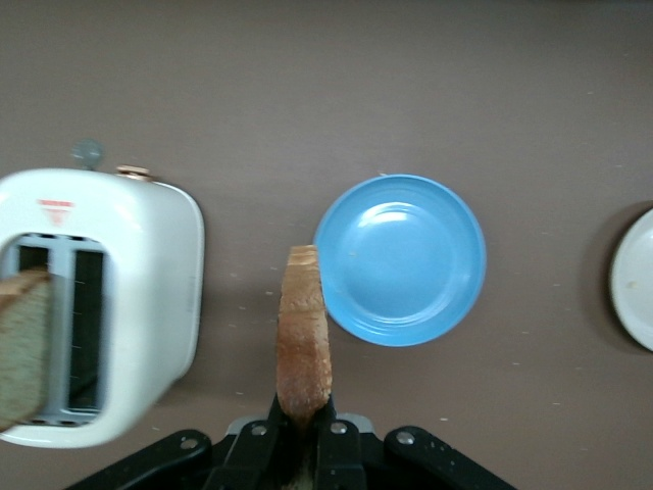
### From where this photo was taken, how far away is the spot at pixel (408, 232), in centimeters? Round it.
47

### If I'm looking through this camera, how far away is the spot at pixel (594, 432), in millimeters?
509

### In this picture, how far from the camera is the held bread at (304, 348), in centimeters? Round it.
13

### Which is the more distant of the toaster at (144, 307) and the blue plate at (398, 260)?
blue plate

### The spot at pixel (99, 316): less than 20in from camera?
Yep

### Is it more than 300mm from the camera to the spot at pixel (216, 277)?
Yep

